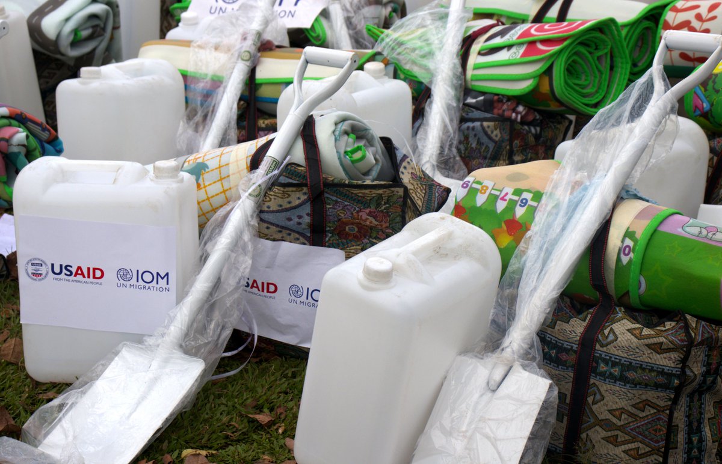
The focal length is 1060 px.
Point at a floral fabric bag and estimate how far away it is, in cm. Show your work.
Pixel: (343, 202)
Edge pixels: (260, 206), (447, 196)
Span in pixels = sqrt((447 - 260)**2 + (206 - 196)**2) = 187 px
True span ~ 35.2 cm
Depth = focal length * true span / span in pixels = 1060 * 35.2 / 187 = 199.5 cm
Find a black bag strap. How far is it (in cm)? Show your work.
Pixel: (588, 341)
Edge pixels: (570, 454), (609, 218)
Span in pixels = sqrt((609 - 570)**2 + (454 - 218)**2) = 239 px
True span ~ 41.4 cm
Depth = focal length * true span / span in pixels = 1060 * 41.4 / 239 = 183.6 cm
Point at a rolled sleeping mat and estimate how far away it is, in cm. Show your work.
Pixel: (535, 61)
Edge pixels: (376, 46), (628, 72)
Span in pixels = sqrt((628 - 376)**2 + (72 - 46)**2) = 253 px
True span ~ 59.3 cm
Depth = focal length * true span / span in pixels = 1060 * 59.3 / 253 = 248.5 cm
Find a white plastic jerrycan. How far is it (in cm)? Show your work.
Pixel: (97, 256)
Edge pixels: (43, 380), (138, 165)
Span in pixels = sqrt((138 - 43)**2 + (380 - 165)**2) = 235 px
True span ~ 42.5 cm
Depth = focal length * true span / span in pixels = 1060 * 42.5 / 235 = 191.7 cm
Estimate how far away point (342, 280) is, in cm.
169.2
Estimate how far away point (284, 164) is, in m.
1.999
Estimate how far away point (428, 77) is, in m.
2.653
